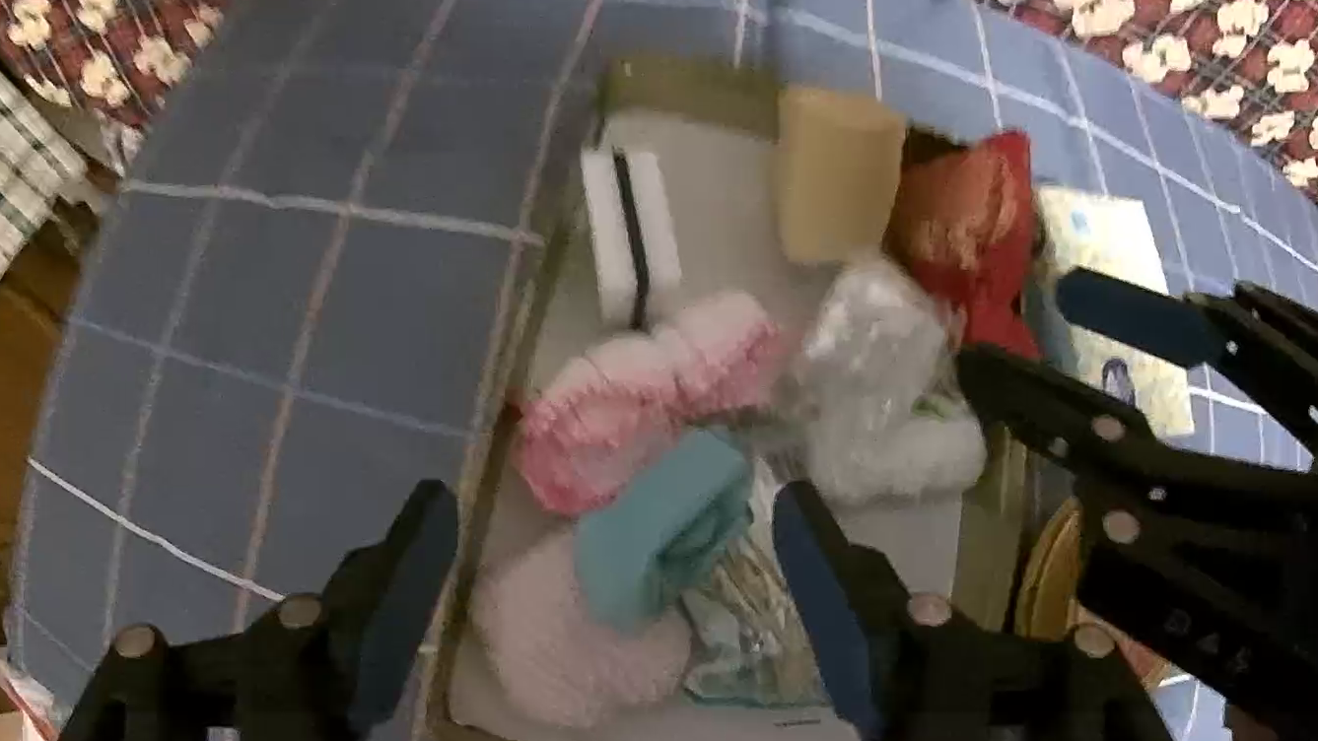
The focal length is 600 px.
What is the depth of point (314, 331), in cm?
25.3
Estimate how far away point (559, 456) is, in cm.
18.8
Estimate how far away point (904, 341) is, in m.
0.192
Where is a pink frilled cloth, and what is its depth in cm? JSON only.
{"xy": [616, 409], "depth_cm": 19.3}
